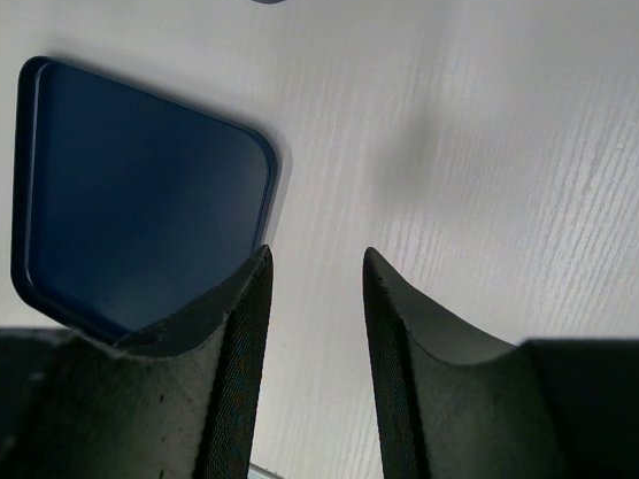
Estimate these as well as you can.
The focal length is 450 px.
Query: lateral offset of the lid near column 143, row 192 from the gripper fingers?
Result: left 11.3 centimeters
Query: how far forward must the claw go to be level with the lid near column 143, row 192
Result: roughly 10.4 centimeters
